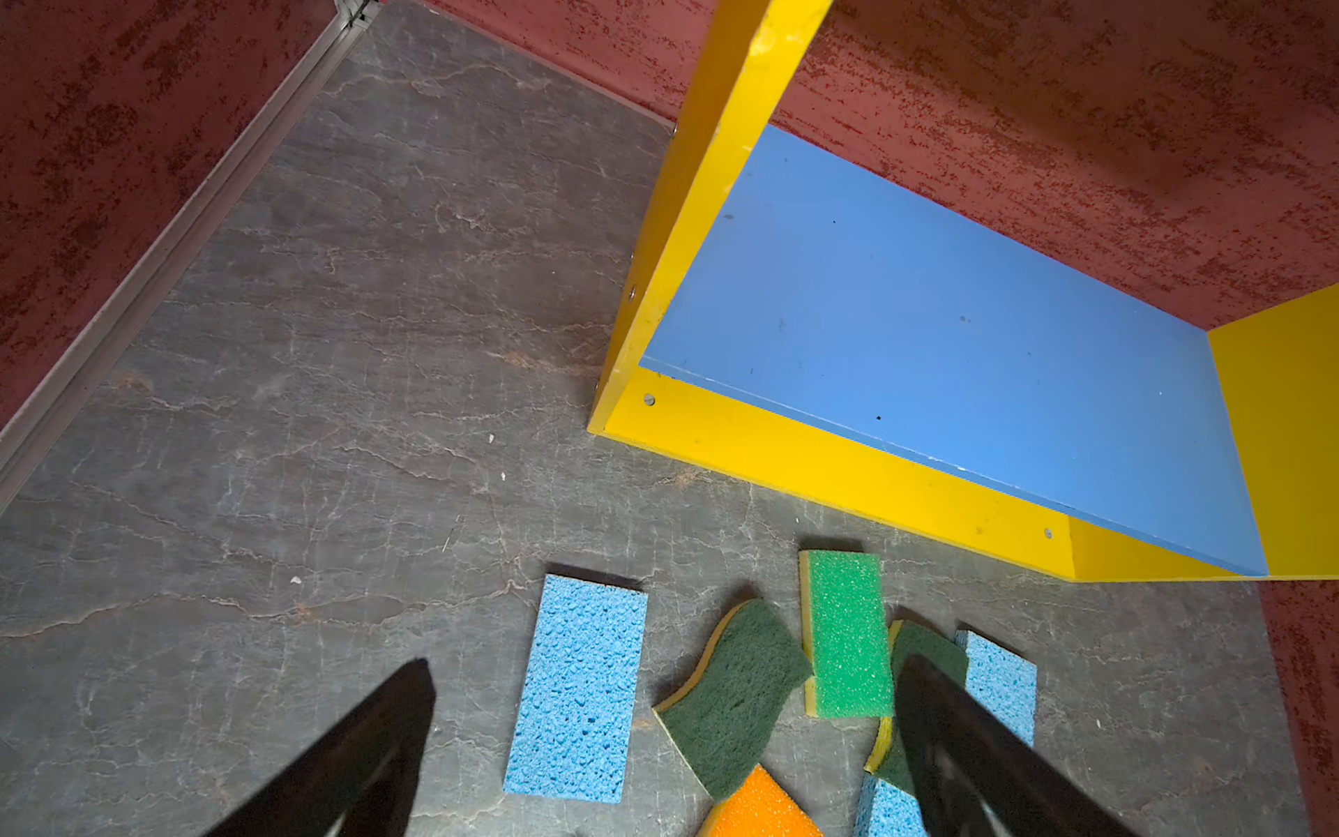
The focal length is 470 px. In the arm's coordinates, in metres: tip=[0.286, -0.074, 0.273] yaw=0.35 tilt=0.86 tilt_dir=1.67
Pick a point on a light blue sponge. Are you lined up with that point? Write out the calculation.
Light blue sponge: pixel (890, 809)
Where the gripper would land, going straight down: (556, 630)
Gap right in the image ≈ 0.249 m
Gap up in the image ≈ -0.120 m
Image right, in the arm's axes = (cos(yaw), sin(yaw)) = (cos(0.35), sin(0.35)) = (0.939, 0.343)
Image up, in the arm's axes = (-sin(yaw), cos(yaw)) = (-0.343, 0.939)
Move = gap right × image right + gap up × image up = 0.249 × (0.939, 0.343) + (-0.120) × (-0.343, 0.939) = (0.275, -0.027) m
New position = tip + move = (0.286, -0.074) + (0.275, -0.027) = (0.561, -0.101) m
Length of the move = √(0.275² + (-0.027)²) = 0.276 m
Lined up (within 0.02 m)? 0.276 ≥ 0.02, so no
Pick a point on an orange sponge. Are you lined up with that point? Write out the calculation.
Orange sponge: pixel (760, 812)
Where the gripper would land, going straight down: (556, 630)
Gap right in the image ≈ 0.143 m
Gap up in the image ≈ -0.110 m
Image right, in the arm's axes = (cos(yaw), sin(yaw)) = (cos(0.35), sin(0.35)) = (0.939, 0.343)
Image up, in the arm's axes = (-sin(yaw), cos(yaw)) = (-0.343, 0.939)
Move = gap right × image right + gap up × image up = 0.143 × (0.939, 0.343) + (-0.110) × (-0.343, 0.939) = (0.172, -0.054) m
New position = tip + move = (0.286, -0.074) + (0.172, -0.054) = (0.458, -0.128) m
Length of the move = √(0.172² + (-0.054)²) = 0.180 m
Lined up (within 0.02 m)? 0.180 ≥ 0.02, so no
